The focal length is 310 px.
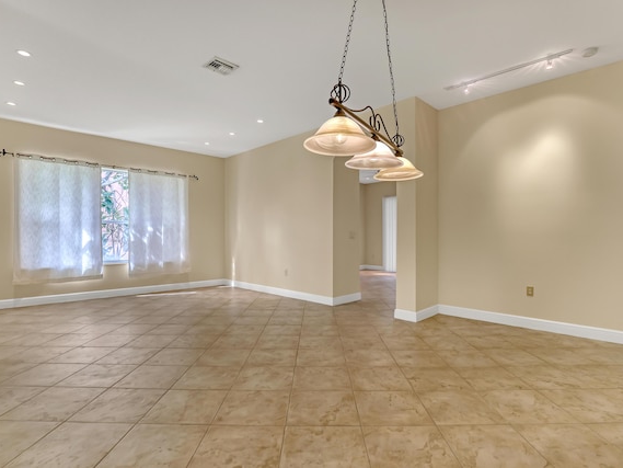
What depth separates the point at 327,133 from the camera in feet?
5.90

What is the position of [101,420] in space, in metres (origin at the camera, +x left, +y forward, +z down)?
(1.33, 1.93, 1.17)

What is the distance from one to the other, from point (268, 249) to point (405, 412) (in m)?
4.51

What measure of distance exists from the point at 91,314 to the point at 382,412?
4.56 metres

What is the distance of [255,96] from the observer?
4043 millimetres

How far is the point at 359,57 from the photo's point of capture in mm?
3145

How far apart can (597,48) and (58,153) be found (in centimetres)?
753

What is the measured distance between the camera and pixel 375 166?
2.46m

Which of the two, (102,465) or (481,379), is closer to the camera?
(102,465)

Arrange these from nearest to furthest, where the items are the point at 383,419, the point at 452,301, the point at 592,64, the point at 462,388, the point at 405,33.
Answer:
the point at 383,419 < the point at 462,388 < the point at 405,33 < the point at 592,64 < the point at 452,301

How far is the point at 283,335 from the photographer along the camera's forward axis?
11.7 feet

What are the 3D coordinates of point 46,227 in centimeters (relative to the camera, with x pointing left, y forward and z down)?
(441, 508, -11)

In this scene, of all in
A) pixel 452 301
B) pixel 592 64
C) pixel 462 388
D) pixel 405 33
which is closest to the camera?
pixel 462 388

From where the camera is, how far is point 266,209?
623 cm

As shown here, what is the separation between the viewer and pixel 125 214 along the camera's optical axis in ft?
19.7

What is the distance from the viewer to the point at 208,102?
422 cm

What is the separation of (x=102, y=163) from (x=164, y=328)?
12.1ft

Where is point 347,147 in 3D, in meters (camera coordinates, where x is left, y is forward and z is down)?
(-0.25, 2.10, -0.59)

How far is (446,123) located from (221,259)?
544 cm

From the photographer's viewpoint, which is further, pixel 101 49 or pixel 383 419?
pixel 101 49

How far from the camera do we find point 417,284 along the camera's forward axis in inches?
160

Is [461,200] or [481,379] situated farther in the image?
[461,200]

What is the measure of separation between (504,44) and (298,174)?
345cm
